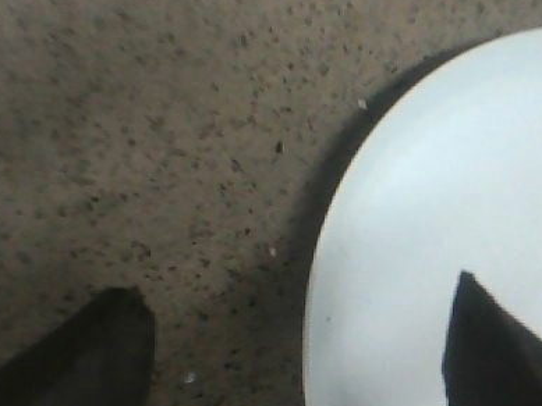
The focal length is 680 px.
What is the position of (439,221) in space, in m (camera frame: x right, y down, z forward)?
(0.048, 0.005, 0.195)

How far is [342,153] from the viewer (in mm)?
196

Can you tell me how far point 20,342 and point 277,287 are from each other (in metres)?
0.065

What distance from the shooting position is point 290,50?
20.0 centimetres

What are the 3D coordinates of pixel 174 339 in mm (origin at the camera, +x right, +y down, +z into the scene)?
(-24, 35, 177)

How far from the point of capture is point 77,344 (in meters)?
0.096

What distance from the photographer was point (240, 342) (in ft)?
0.593

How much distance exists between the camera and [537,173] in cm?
20.5

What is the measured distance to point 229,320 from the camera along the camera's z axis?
0.594 feet

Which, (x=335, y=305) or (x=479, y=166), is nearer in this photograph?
(x=335, y=305)

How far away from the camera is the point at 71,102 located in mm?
185

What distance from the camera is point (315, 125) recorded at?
19.7 centimetres

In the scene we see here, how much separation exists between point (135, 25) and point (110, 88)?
0.020 metres

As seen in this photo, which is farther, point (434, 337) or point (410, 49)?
point (410, 49)

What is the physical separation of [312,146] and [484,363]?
0.101m

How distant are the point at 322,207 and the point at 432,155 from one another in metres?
0.036

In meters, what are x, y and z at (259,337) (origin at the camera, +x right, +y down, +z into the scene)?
(-0.003, 0.036, 0.182)

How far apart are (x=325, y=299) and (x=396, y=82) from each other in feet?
0.240

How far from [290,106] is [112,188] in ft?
0.180

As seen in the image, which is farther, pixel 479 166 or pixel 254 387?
pixel 479 166

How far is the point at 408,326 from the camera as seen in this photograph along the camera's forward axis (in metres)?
0.186
